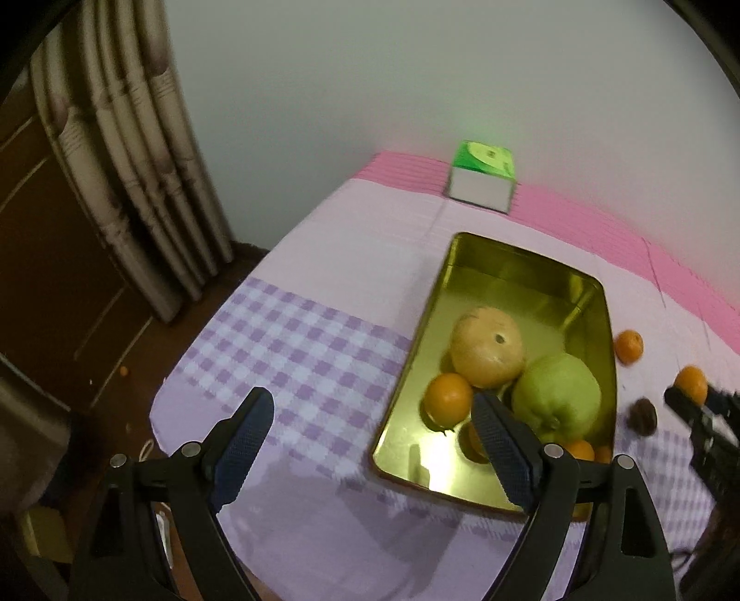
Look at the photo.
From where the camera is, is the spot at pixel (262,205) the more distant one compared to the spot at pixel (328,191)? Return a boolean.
True
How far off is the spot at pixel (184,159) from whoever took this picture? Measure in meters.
Approx. 0.672 m.
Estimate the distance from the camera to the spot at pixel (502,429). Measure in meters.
Approx. 0.082 m.
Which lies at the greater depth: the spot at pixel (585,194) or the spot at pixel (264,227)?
The spot at pixel (264,227).
